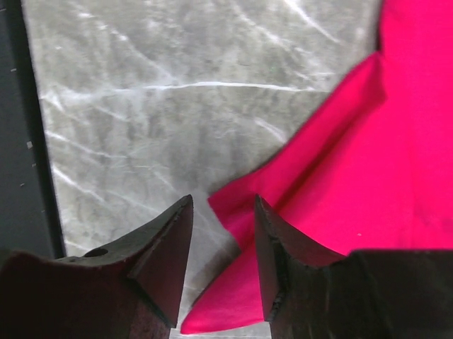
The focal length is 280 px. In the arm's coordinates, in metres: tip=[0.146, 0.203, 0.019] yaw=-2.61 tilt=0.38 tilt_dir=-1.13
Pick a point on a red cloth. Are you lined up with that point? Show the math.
Red cloth: pixel (362, 179)
Where the gripper would land: (222, 194)
Offset right in the image ≈ 0.073 m
Offset up in the image ≈ 0.012 m
Image right, in the arm's axes = (cos(yaw), sin(yaw)) = (cos(-2.61), sin(-2.61)) = (-0.862, -0.507)
Image up, in the arm's axes = (-sin(yaw), cos(yaw)) = (0.507, -0.862)
Move = offset right · image right + offset up · image up = 0.073 · (-0.862, -0.507) + 0.012 · (0.507, -0.862) = (-0.057, -0.047) m
New position = tip + move = (0.146, 0.203) + (-0.057, -0.047) = (0.089, 0.156) m
Distance to move = √((-0.057)² + (-0.047)²) = 0.074 m
Lined up (within 0.02 m)? 0.074 ≥ 0.02, so no
